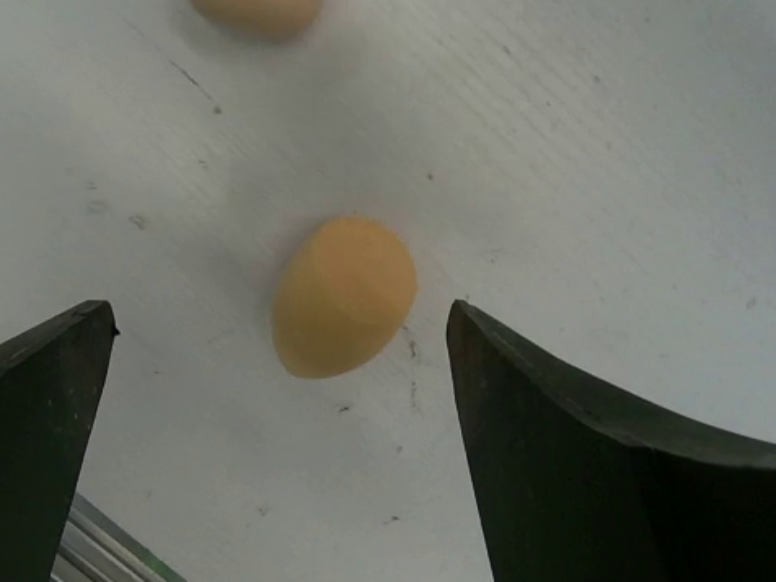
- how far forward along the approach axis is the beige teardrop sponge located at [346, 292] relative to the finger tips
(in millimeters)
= 28
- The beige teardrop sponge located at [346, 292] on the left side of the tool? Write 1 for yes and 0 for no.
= 0
